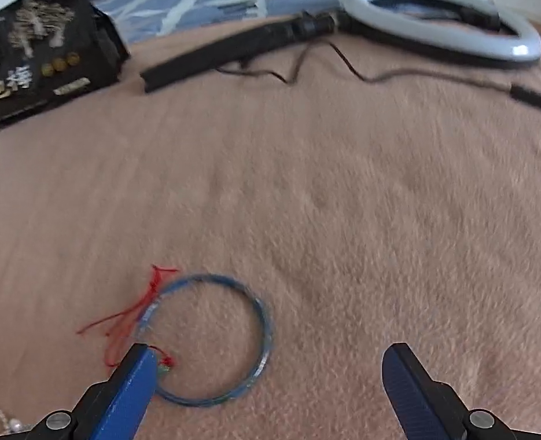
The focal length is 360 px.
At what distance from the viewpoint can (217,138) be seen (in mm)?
265

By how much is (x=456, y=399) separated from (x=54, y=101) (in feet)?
1.55

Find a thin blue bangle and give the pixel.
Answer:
(213, 337)

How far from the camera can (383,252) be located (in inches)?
7.18

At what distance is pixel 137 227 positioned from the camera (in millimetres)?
222

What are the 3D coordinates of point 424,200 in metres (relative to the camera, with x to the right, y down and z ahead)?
(0.092, -0.013, 0.199)

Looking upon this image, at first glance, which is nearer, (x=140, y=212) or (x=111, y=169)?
(x=140, y=212)

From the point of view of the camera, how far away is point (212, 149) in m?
0.26

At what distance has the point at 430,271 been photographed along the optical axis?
17.1 centimetres

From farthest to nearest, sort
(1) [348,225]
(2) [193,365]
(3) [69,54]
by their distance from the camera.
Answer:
(3) [69,54]
(1) [348,225]
(2) [193,365]

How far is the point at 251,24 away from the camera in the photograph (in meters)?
0.40

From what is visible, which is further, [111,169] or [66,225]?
[111,169]

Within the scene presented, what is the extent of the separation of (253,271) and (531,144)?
23.0 centimetres

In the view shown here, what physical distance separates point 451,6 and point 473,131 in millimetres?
314

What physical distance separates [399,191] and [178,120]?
0.19m

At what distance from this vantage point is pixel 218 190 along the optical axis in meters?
0.23

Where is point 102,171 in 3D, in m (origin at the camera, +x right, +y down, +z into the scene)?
(-0.137, -0.042, 0.267)

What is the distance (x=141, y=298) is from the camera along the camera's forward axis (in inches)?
7.40
